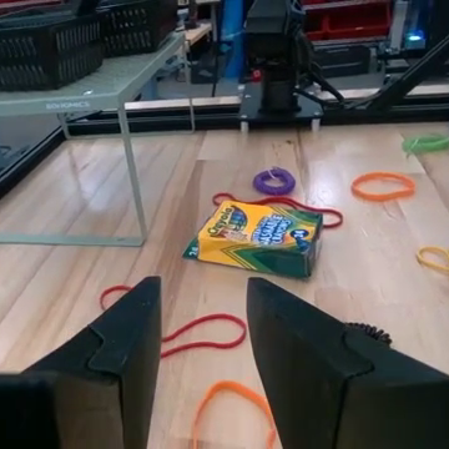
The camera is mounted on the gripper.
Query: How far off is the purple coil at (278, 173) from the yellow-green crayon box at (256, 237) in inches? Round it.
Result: roughly 6 in
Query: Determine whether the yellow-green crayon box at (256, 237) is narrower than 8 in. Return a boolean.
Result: true
